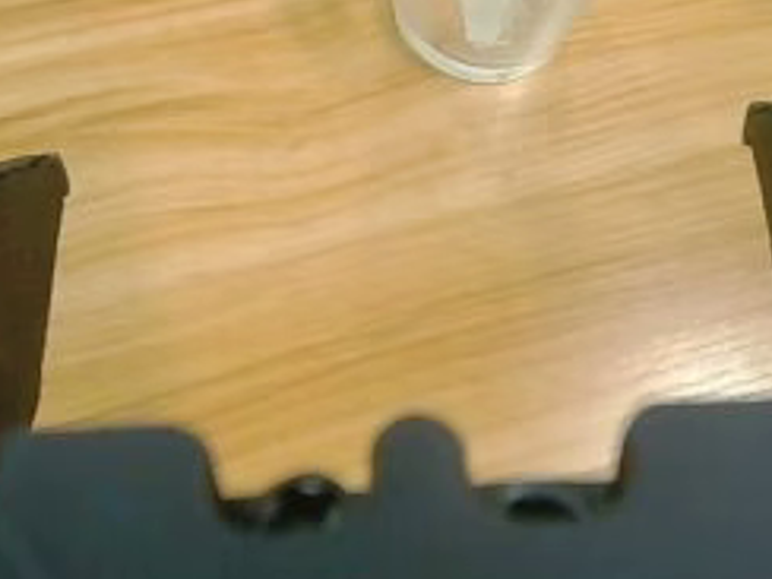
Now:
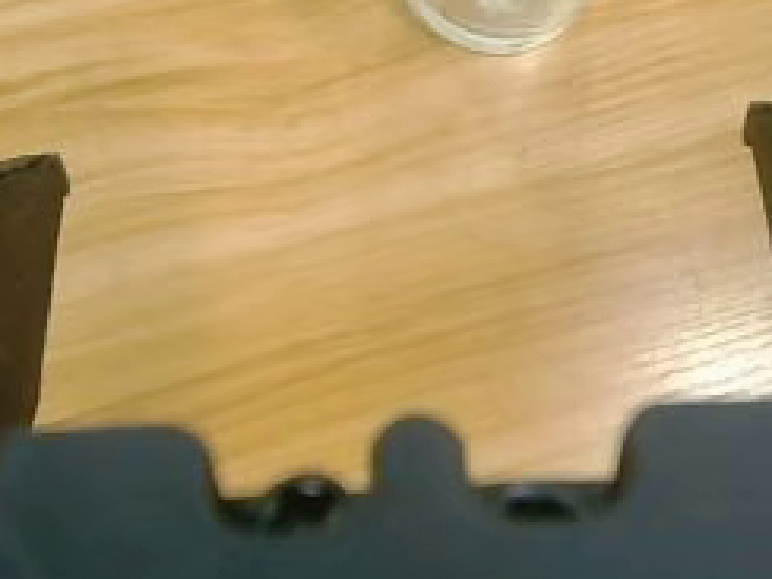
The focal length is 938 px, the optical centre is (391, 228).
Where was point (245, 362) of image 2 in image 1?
[253, 365]
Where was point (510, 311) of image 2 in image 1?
[498, 318]
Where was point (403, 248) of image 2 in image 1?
[399, 260]
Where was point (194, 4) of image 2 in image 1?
[207, 37]
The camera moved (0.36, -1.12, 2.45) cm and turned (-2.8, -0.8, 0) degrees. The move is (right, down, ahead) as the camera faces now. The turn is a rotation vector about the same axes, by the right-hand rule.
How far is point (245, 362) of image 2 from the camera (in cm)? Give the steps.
Match in image 1: (253, 365)
Lens distortion: small
Corrected for the turn = (253, 365) rotated by (2.8, 0.8, 0) degrees = (267, 318)
Parallax in y = 318 − 362 = -44 px
Pixels from centre = 318 − 228 = 90 px
Depth = (focal length × move down − pixels from centre × move ahead) / parallax = (938 × (-1.12) − 90 × 2.45) / (-44) = (-1050.56 − 220.5) / (-44) = -1271.06 / (-44) = 28.9 cm
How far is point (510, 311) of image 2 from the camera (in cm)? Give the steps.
Match in image 1: (498, 318)
Lens distortion: small
Corrected for the turn = (498, 318) rotated by (2.8, 0.8, 0) degrees = (511, 272)
Parallax in y = 272 − 311 = -39 px
Pixels from centre = 272 − 228 = 44 px
Depth = (focal length × move down − pixels from centre × move ahead) / parallax = (938 × (-1.12) − 44 × 2.45) / (-39) = (-1050.56 − 107.8) / (-39) = -1158.36 / (-39) = 29.7 cm
